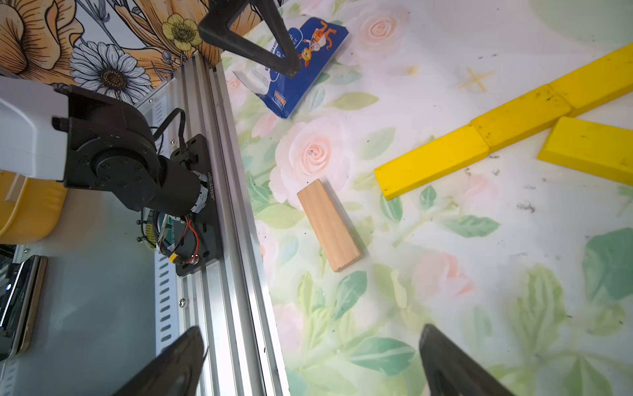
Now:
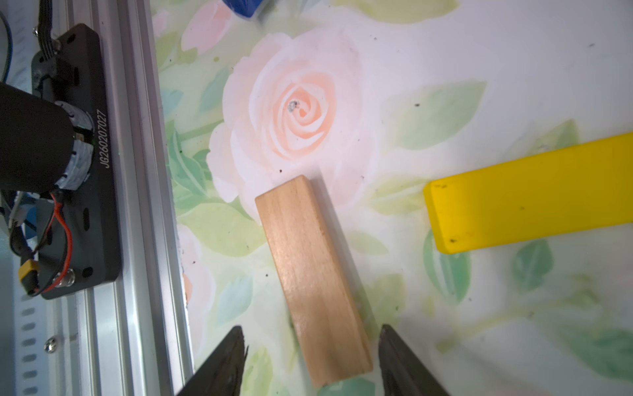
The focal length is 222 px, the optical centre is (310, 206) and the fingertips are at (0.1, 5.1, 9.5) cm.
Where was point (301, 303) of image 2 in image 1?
[324, 234]
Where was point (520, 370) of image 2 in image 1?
[431, 245]
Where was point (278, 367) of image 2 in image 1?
[315, 278]
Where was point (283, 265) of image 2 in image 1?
[313, 219]
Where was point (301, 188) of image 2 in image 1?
[318, 184]
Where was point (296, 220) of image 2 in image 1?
[318, 199]
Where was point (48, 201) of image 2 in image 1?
[182, 222]
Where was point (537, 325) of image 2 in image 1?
[435, 223]
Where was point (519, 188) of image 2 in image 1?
[410, 162]
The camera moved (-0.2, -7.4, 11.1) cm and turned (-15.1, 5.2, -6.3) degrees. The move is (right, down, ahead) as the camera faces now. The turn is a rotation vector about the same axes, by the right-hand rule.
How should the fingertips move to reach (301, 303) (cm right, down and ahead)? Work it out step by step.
In image 1: (324, 234)
Lens distortion: small
Corrected for the turn = (324, 234) rotated by (15.1, -5.2, 6.3) degrees = (304, 175)
Shift in y = 175 - 303 = -128 px
Pixels from centre = 175 - 206 = -31 px
Depth = (focal length × move down - pixels from centre × move ahead) / shift = (222 × (-7.4) - (-31) × 11.1) / (-128) = (-1642.8 - (-344.1)) / (-128) = -1298.7 / (-128) = 10.1 cm
Right of the camera ≈ -0.4 cm
Down from the camera ≈ 4.2 cm
Offset = (right, down, depth) - fingertips = (-0.4, 4.2, 10.1) - (0.1, 5.1, 9.5) = (-0.5, -0.9, 0.6) cm
If I closed now, would that point be between the fingertips? maybe
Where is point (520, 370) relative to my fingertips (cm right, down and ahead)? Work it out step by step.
In image 1: (431, 245)
Lens distortion: small
Corrected for the turn = (431, 245) rotated by (15.1, -5.2, 6.3) degrees = (403, 197)
Shift in y = 197 - 370 = -173 px
Pixels from centre = 197 - 206 = -9 px
Depth = (focal length × move down - pixels from centre × move ahead) / shift = (222 × (-7.4) - (-9) × 11.1) / (-173) = (-1642.8 - (-99.9)) / (-173) = -1542.9 / (-173) = 8.9 cm
Right of the camera ≈ 8.5 cm
Down from the camera ≈ 6.1 cm
Offset = (right, down, depth) - fingertips = (8.5, 6.1, 8.9) - (0.1, 5.1, 9.5) = (8.4, 1.0, -0.6) cm
If I closed now, would that point be between the fingertips? no
